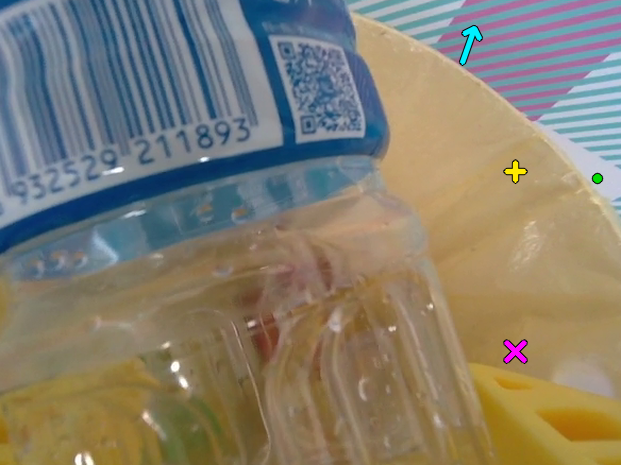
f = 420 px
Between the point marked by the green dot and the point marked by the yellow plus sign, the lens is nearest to the point marked by the yellow plus sign.
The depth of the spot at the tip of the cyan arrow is 26 cm.
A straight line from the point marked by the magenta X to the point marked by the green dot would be 18 cm long.
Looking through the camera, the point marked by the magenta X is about 20 cm away.
